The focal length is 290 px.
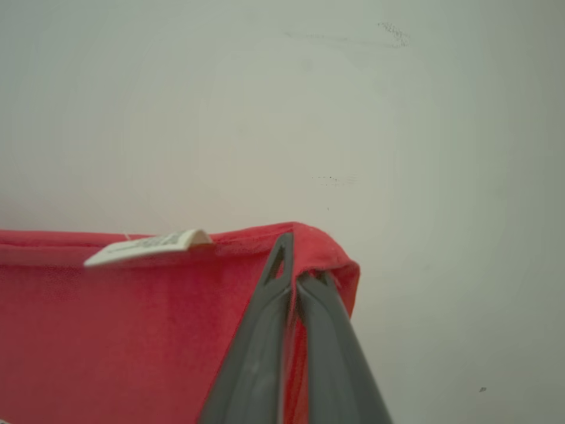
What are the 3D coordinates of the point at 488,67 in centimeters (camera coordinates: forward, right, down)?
(22.4, 16.7, -11.8)

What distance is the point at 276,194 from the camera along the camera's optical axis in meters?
0.245

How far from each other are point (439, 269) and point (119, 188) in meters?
0.333

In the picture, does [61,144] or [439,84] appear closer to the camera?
[439,84]

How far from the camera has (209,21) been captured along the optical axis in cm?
26.6

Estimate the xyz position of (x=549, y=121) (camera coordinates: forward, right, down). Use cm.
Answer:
(23.9, 24.0, -8.3)

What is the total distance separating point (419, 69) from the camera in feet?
0.736

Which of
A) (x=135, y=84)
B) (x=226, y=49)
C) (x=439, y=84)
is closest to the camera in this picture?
(x=439, y=84)

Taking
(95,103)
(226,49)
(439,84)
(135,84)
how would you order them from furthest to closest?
(95,103)
(135,84)
(226,49)
(439,84)

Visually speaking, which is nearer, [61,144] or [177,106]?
[177,106]

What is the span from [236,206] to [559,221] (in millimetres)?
313

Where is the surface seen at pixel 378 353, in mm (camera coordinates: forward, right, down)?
(238, 84, 124)

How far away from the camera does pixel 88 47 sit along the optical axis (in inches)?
12.90

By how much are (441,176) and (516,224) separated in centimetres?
9.3

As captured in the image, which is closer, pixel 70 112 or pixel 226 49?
pixel 226 49

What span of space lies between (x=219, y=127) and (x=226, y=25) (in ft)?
0.306

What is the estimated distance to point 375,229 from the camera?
0.230m

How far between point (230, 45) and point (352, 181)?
0.158 m

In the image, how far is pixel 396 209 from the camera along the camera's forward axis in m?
0.227

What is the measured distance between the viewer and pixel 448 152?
0.728 feet

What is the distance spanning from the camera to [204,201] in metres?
0.278

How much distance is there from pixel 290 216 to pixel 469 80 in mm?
180

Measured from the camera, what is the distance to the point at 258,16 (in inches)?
9.77
